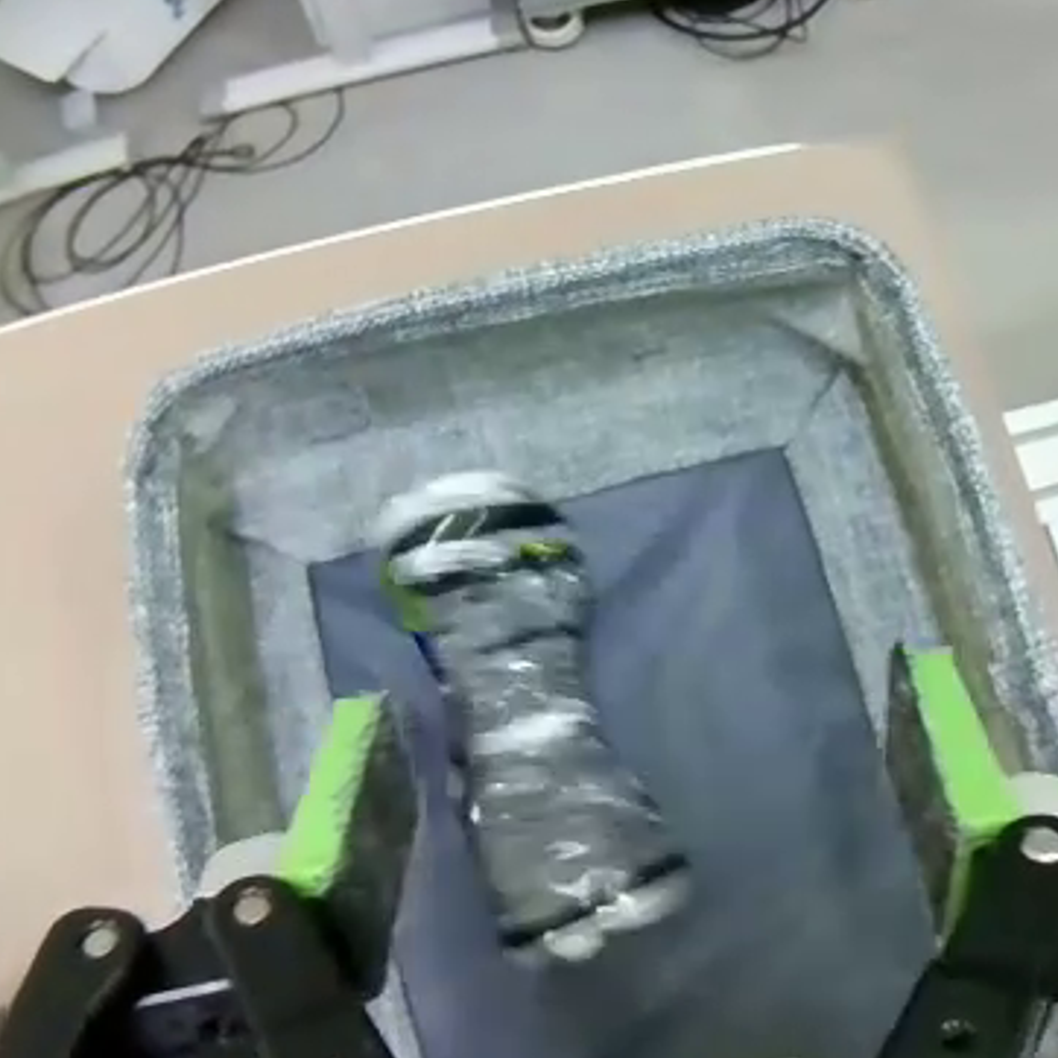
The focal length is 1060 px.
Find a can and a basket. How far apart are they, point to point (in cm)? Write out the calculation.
Can: at (530, 729), depth: about 27.5 cm
Basket: at (559, 305), depth: about 29.1 cm
Difference in the image plane: about 11.4 cm
Depth difference = 29.1 - 27.5 = 1.6 cm
Distance = sqrt(difference in the image plane^2 + depth difference^2) = sqrt(11.4^2 + 1.6^2) = 11.5 cm
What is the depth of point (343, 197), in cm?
140.9
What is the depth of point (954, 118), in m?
1.422
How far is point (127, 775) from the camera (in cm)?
31.8
